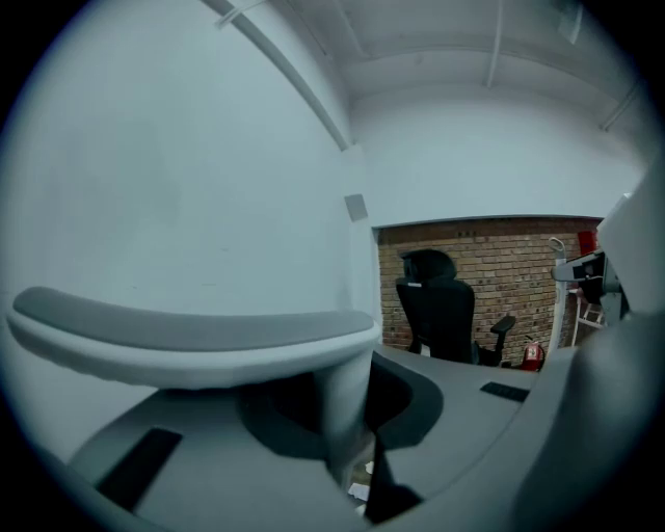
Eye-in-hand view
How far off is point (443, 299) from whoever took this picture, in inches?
The depth is 23.8 inches.
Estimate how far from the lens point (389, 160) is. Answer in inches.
About 47.2 inches.
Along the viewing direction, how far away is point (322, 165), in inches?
About 34.8 inches.
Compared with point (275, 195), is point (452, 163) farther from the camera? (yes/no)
Yes.
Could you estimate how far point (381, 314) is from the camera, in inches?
Roughly 54.4 inches.
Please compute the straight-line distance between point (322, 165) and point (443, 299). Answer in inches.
Around 39.2 inches, point to point.
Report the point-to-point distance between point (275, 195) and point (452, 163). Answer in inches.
Close to 55.9 inches.
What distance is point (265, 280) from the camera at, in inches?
Roughly 18.9 inches.
